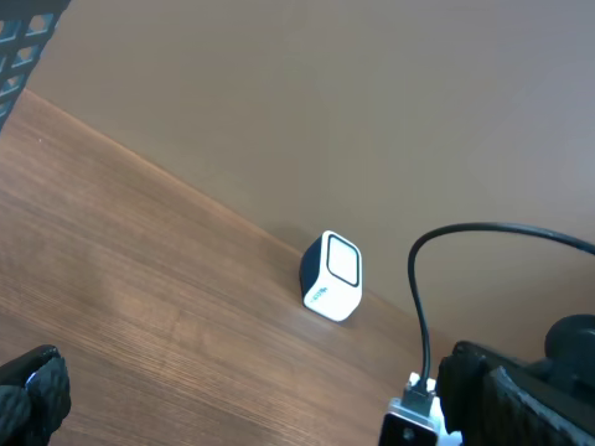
Compute the depth of pixel (482,191) in camera coordinates. Use cm. A rough figure will do.
72 centimetres
Of pixel (422,146) and pixel (200,244), is the latter farther from the camera?
no
How far from the camera would you say pixel (363,340) is, in cm? A rough figure will do.
68 centimetres
For pixel (558,51) and pixel (86,368), whose distance to the camera is larger?
pixel (558,51)
